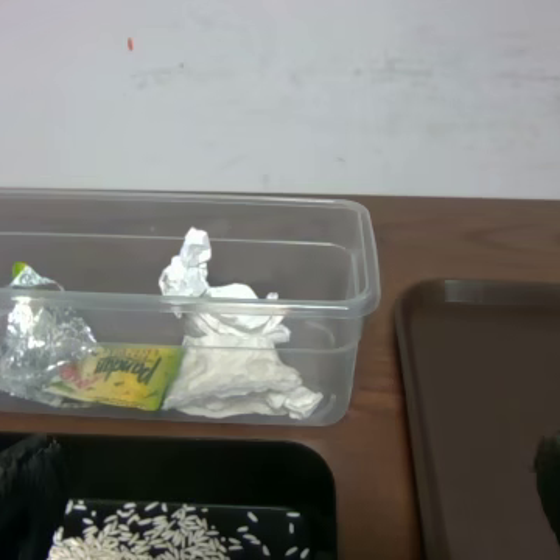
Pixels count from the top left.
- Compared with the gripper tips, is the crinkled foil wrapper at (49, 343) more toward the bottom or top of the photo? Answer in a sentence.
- The crinkled foil wrapper at (49, 343) is nearer the top of the photo than the gripper tips.
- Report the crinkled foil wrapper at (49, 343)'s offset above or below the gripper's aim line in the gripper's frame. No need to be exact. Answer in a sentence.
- The TCP, moving up or down in the tool frame to center on the crinkled foil wrapper at (49, 343), needs to go 8 cm down.
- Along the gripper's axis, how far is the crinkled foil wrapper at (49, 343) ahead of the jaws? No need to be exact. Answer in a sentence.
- The forward offset of the crinkled foil wrapper at (49, 343) from the gripper's fingertips along the gripper's pointing direction is 16 cm.
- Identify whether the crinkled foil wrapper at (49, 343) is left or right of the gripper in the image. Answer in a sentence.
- In this image, the crinkled foil wrapper at (49, 343) sits on the gripper's left.
